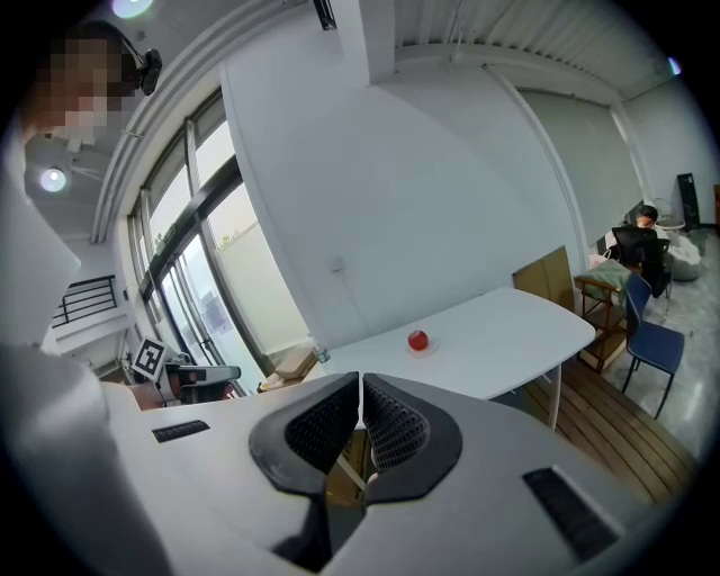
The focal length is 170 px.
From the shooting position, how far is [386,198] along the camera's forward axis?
0.91 m

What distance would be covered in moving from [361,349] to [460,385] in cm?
56.3

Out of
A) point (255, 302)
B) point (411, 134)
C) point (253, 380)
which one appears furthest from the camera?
point (253, 380)

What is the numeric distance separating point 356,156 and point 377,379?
45.77 inches

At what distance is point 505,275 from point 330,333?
1.21 meters

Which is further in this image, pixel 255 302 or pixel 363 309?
pixel 255 302

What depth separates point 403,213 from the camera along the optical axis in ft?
3.02

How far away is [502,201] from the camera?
834mm

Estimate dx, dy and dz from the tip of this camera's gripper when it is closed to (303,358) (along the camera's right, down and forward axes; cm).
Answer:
(-34.7, 35.4, 82.6)

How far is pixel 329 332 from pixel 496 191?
1419 mm

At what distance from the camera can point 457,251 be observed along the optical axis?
0.93m

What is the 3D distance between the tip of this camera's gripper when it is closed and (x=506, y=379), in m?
0.45

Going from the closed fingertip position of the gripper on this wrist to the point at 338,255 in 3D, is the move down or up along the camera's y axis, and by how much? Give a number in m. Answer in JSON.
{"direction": "up", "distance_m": 0.252}

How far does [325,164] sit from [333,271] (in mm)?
675

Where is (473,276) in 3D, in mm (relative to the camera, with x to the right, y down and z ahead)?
(670, -80, 938)

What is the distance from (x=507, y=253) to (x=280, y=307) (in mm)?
1727

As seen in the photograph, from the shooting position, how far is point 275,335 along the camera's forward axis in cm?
142.4

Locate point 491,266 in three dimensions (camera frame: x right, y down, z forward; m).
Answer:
(0.794, -0.145, 0.914)

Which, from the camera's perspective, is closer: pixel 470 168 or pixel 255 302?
pixel 470 168

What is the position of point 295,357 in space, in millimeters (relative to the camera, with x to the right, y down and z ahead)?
(-426, 426, 986)

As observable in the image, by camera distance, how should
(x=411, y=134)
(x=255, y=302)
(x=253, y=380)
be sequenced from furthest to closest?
(x=253, y=380)
(x=255, y=302)
(x=411, y=134)

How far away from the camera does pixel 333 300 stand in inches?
41.30

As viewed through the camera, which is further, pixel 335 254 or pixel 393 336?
pixel 335 254

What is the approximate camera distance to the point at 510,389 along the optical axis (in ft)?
0.95

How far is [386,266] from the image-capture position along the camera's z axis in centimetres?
98.2

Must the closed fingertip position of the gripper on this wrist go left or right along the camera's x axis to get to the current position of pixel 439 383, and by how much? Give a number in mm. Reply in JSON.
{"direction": "right", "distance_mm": 225}

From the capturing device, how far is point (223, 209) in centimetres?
129.4
